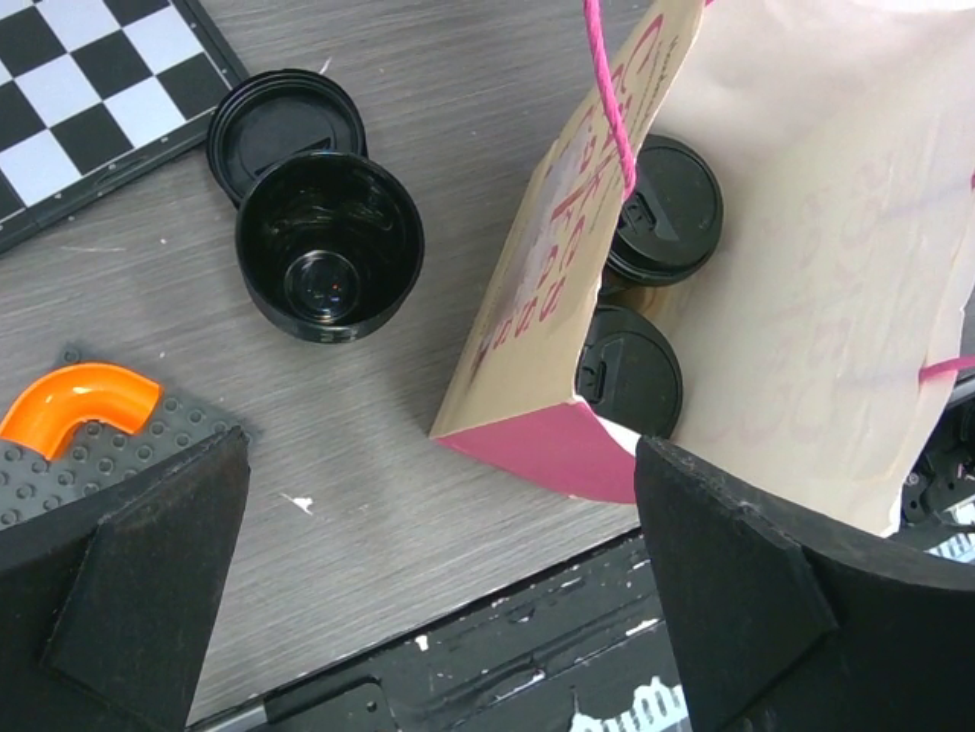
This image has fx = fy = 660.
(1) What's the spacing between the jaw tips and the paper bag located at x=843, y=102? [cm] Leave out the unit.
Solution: 28.4
